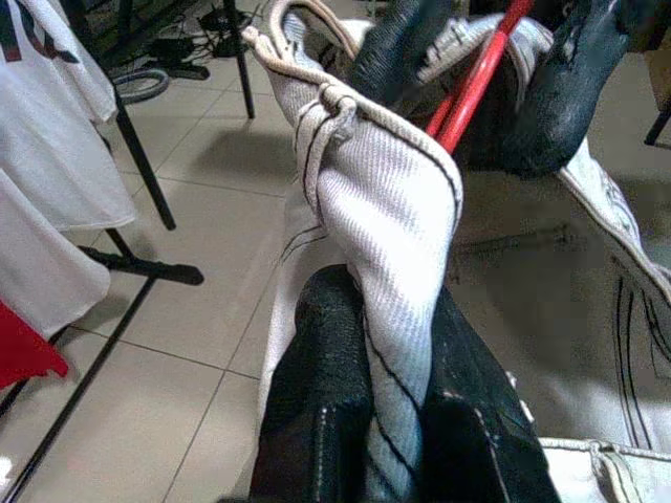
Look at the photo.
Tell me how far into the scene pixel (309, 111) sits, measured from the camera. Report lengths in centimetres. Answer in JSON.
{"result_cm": 7.7}
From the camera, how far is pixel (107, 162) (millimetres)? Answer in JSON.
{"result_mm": 801}
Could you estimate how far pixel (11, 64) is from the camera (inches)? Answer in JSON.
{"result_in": 25.2}
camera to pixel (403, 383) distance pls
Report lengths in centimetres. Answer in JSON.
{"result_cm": 5.7}
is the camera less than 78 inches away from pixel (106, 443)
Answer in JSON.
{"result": true}
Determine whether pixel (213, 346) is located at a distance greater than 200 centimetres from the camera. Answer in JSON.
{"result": false}
